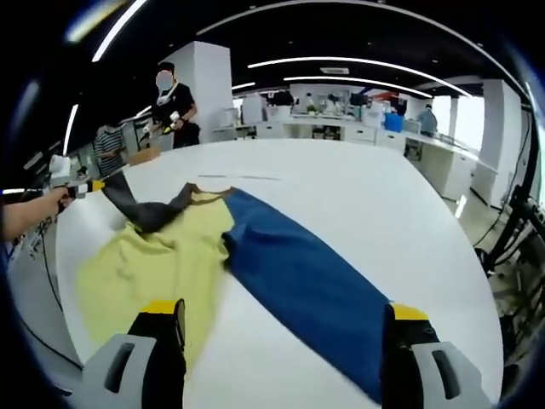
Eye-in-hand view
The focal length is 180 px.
What is the distance between the camera and the spot at pixel (216, 333)?
~14.8 centimetres
What's the 3D distance the spot at pixel (264, 315) to the spot at pixel (243, 321)?
~2.3 centimetres
Is the gap between the camera and the spot at pixel (264, 315) smaller than 8 centimetres?
no
Compute the depth of the spot at pixel (425, 155) in camera coordinates.
~221.3 centimetres
